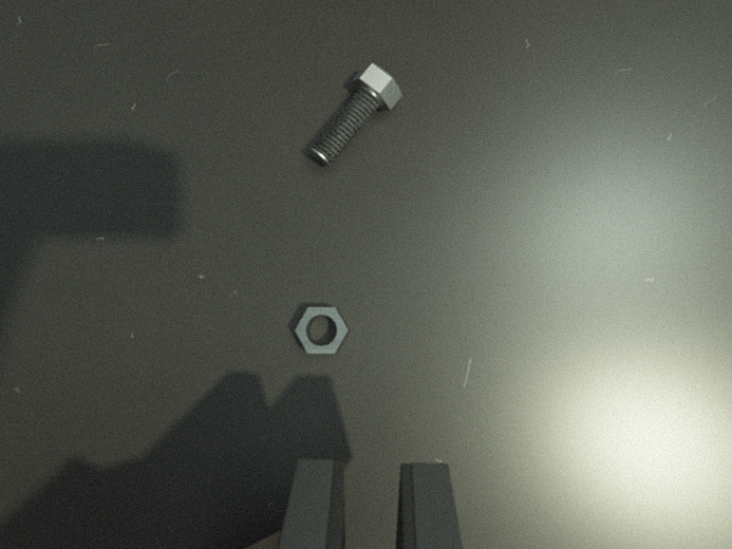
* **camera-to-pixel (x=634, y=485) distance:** 14.8 centimeters.
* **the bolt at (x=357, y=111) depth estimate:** 15.6 centimeters.
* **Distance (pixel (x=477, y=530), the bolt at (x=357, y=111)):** 12.1 centimeters.
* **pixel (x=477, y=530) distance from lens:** 15.0 centimeters.
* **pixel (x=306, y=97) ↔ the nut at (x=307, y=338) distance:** 7.3 centimeters.
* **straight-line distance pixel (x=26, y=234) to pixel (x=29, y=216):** 0.6 centimeters.
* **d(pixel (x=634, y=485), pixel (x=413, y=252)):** 8.7 centimeters.
